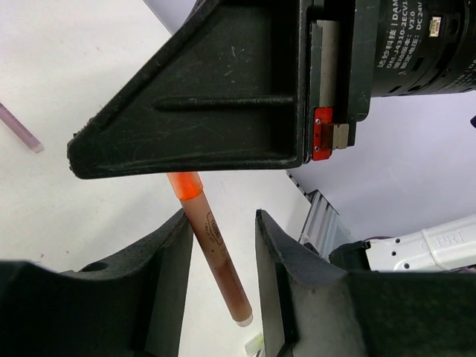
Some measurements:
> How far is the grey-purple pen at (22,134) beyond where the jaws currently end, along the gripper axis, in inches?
6.3 inches
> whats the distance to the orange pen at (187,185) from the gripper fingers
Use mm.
35 millimeters
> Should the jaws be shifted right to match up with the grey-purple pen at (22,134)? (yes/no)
No
